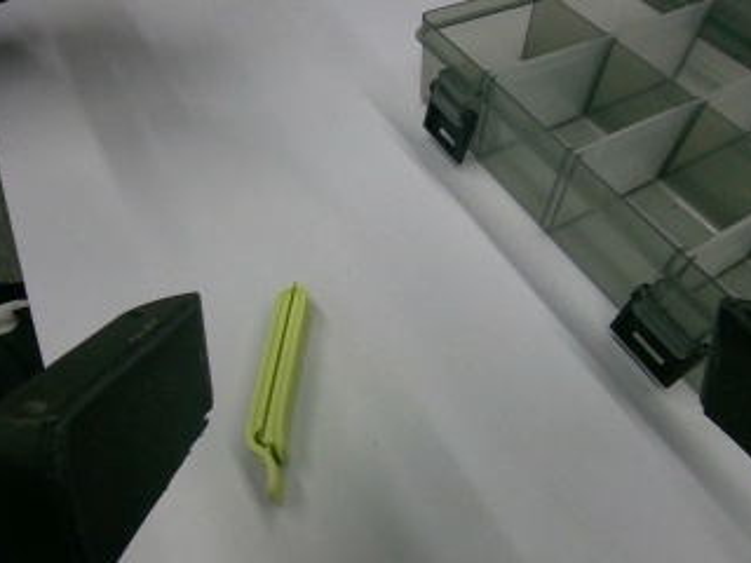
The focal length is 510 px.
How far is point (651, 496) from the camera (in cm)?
14.7
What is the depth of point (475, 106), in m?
0.20
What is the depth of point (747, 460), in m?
0.15
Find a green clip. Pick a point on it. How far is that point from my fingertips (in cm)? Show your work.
Where the fingertips would meet: at (452, 310), depth ≈ 11.2 cm
Green clip: at (268, 418), depth ≈ 14.4 cm
Ahead = object depth - fingertip depth = 14.4 - 11.2 = 3.2 cm
Right of the fingertips ≈ -4.9 cm
Down from the fingertips ≈ 3.2 cm
Distance = √(ahead² + right² + down²) = √(3.2² + (-4.9)² + 3.2²) = 6.7 cm
